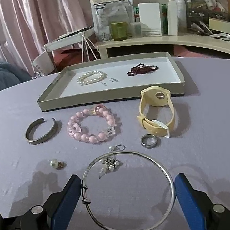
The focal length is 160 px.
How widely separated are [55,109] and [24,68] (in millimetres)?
1135

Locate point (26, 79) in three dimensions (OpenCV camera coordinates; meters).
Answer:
(-0.735, -0.317, 1.196)

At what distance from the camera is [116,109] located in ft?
0.935

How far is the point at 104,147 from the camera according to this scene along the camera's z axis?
0.721ft

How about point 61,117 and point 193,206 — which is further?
point 61,117

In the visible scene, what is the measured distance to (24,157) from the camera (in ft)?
0.784

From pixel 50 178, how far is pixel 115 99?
17.7cm

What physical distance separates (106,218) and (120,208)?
0.060ft

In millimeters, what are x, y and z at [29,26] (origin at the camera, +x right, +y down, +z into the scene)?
(-640, -669, 956)

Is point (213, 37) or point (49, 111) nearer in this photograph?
point (49, 111)

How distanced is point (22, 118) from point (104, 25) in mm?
624

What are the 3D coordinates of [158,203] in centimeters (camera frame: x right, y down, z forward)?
(4.4, 8.9, 14.4)

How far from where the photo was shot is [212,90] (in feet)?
0.921

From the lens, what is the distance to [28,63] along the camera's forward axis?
1146 mm

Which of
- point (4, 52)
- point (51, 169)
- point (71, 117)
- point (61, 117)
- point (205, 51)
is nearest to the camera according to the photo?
point (51, 169)

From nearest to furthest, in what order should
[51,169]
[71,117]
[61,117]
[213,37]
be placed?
[51,169]
[71,117]
[61,117]
[213,37]

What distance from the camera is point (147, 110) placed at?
0.873ft

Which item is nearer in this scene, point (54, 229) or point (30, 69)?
point (54, 229)

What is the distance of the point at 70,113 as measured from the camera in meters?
0.305

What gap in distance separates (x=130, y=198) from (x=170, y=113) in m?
0.150

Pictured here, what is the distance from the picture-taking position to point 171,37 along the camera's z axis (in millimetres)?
737

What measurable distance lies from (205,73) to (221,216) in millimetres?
365

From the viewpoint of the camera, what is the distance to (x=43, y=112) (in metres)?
0.338
